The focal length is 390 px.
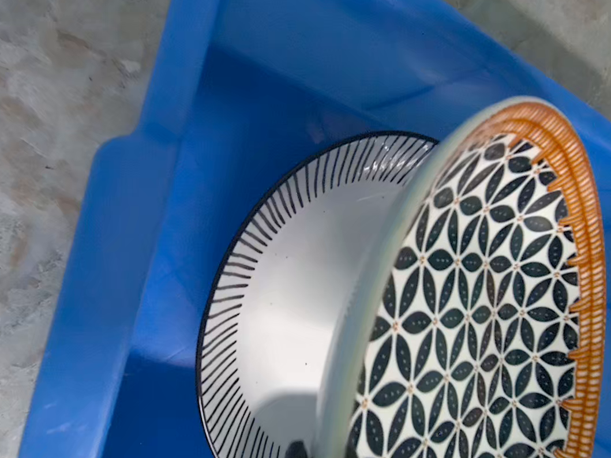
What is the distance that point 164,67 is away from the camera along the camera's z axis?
0.10 m

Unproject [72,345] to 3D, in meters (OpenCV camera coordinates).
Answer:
(-0.061, 0.029, 0.103)

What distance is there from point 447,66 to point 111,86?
0.15 metres

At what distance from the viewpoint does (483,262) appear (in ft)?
0.58

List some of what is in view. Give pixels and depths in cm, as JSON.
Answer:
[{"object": "striped-rim plate", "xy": [278, 303], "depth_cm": 20.7}]

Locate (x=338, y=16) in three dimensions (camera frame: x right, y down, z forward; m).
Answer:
(0.012, -0.072, 0.143)

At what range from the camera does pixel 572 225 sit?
18.6cm

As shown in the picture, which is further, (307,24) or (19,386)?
(19,386)

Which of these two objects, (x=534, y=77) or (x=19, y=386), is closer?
(x=534, y=77)

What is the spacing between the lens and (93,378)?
10.5cm

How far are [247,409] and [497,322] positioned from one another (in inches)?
5.20

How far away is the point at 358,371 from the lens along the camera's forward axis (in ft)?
0.25

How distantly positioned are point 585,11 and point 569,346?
0.26 meters

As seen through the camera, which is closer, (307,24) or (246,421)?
(307,24)

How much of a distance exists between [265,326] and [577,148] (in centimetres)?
16.2

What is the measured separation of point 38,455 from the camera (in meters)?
0.10

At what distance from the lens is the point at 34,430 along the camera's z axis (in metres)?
0.10

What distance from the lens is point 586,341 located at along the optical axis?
20.2 centimetres
